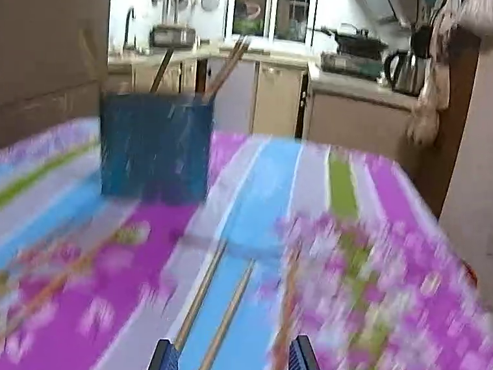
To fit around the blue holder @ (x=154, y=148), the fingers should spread 140 mm.
